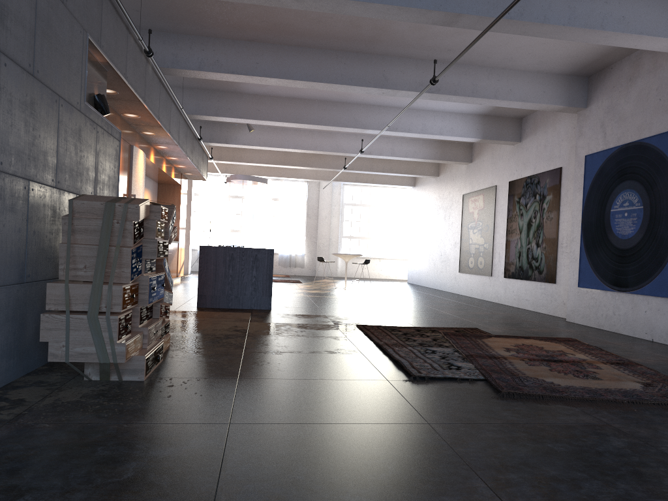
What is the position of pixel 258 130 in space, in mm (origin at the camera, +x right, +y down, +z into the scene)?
(-2470, -3261, 14163)

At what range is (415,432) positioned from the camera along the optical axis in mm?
3082

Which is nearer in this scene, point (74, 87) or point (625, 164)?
point (74, 87)

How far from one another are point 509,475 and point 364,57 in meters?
7.39

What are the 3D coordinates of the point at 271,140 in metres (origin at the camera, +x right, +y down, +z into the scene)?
(-2.16, -3.02, 14.22)

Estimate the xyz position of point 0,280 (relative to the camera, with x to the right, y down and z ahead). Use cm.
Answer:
(-219, 10, 354)

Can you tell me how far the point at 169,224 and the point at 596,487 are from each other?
3797 millimetres

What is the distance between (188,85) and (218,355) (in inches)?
294

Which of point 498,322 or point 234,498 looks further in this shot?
point 498,322

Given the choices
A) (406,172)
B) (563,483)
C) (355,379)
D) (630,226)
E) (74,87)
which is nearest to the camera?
(563,483)

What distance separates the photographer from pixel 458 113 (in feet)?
39.2

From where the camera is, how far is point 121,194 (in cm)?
837

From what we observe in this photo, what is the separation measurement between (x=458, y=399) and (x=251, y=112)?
8806 millimetres

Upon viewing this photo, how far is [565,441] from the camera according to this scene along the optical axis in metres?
3.06

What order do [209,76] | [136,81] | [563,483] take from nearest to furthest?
[563,483], [136,81], [209,76]

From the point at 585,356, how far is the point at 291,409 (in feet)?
11.6

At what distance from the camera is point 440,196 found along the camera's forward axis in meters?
17.6

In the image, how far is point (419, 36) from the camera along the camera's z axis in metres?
7.92

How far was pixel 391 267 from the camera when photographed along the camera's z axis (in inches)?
930

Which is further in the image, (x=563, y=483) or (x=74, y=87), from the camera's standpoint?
(x=74, y=87)

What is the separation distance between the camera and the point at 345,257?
51.2 ft

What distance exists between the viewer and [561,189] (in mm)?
10404

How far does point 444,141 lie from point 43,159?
11.9 meters
